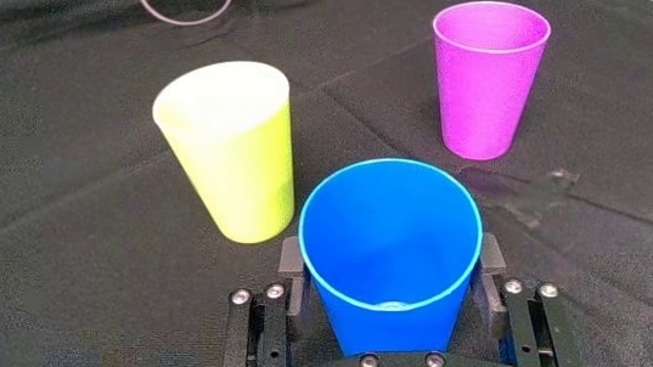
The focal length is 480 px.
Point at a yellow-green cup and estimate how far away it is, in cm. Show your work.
Position in the image: (223, 113)
Endpoints: (219, 64), (227, 236)
Span in pixels = sqrt((227 - 219)^2 + (236 - 64)^2) = 172 px
True span: about 9.2 cm
Depth = focal length * true span / span in pixels = 480 * 9.2 / 172 = 25.7 cm
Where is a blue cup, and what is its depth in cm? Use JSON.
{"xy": [390, 227], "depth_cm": 20.5}
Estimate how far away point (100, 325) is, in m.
0.230
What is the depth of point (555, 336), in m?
0.147
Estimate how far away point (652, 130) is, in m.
0.317
